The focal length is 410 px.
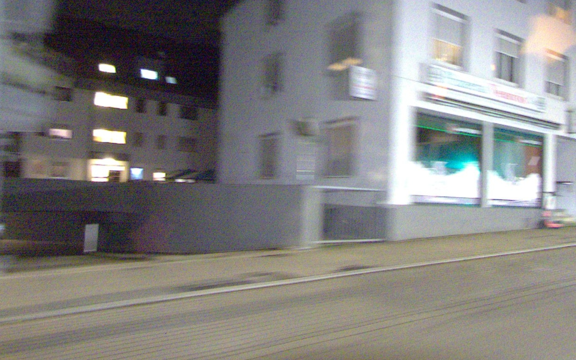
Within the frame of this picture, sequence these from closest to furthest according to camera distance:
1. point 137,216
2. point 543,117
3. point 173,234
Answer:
point 543,117 → point 173,234 → point 137,216

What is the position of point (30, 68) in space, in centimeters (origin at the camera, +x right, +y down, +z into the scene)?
(-577, -241, 886)

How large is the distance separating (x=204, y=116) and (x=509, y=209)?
92.1 ft

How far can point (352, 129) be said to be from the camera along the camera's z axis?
39.7 feet

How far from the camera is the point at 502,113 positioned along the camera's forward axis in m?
13.1

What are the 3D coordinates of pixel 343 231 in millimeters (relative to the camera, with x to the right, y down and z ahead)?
(1627, 1461, 12072)

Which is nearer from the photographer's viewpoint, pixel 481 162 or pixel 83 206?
pixel 481 162

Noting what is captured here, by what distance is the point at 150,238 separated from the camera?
805 inches

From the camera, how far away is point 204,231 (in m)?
14.3

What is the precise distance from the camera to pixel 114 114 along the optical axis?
105 feet

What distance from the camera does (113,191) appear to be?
24.2m

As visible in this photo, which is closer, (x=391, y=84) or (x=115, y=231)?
(x=391, y=84)

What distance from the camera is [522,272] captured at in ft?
24.8

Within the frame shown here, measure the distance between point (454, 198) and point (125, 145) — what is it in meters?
27.4

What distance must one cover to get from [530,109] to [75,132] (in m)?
29.5

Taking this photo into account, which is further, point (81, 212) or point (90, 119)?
point (90, 119)

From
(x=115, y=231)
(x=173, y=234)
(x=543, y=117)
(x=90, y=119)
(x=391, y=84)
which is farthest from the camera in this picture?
(x=90, y=119)

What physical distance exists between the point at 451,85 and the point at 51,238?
25974 millimetres

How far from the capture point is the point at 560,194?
16.5m

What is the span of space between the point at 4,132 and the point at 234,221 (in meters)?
7.65

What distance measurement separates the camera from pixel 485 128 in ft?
42.5

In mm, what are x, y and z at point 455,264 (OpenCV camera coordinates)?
(3196, 1561, 7975)

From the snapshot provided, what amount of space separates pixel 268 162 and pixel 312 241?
726cm
